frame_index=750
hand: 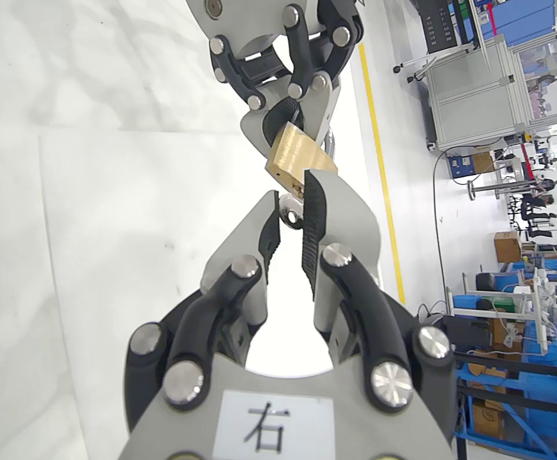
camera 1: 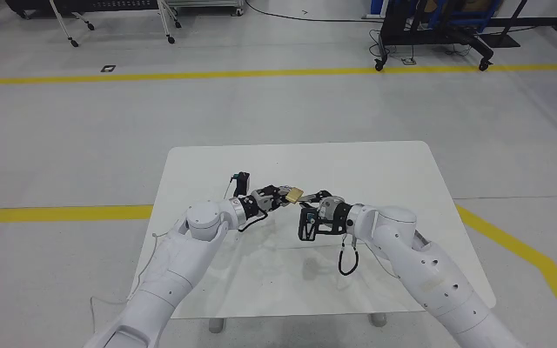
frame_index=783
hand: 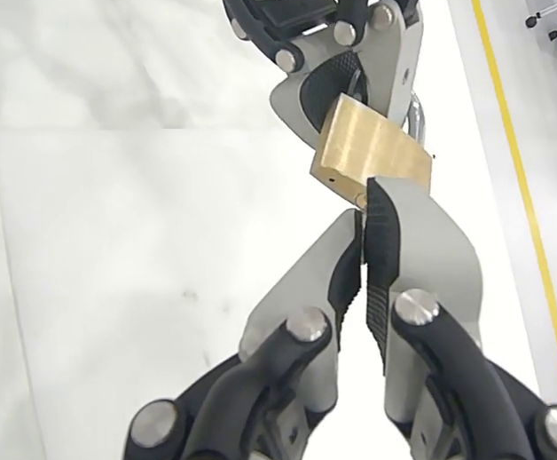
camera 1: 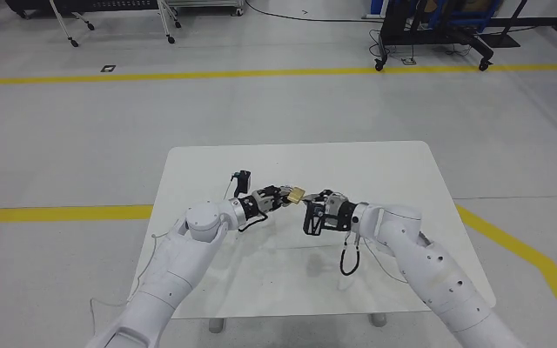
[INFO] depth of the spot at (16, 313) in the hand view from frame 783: 0.2 metres
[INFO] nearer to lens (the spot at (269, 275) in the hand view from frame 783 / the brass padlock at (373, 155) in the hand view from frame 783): the brass padlock at (373, 155) in the hand view from frame 783
